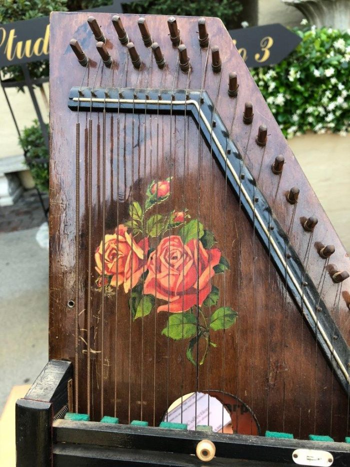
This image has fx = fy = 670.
the spot at (x=116, y=183) depth (from camera) (inches)	20.5
the spot at (x=194, y=180) depth (from camera) (inches)	20.5
the sound hole at (x=213, y=413) depth (from camera) (inches)	20.7
the tuning pin at (x=174, y=31) depth (from camera) (inches)	20.2
the spot at (x=270, y=150) depth (from camera) (inches)	20.5
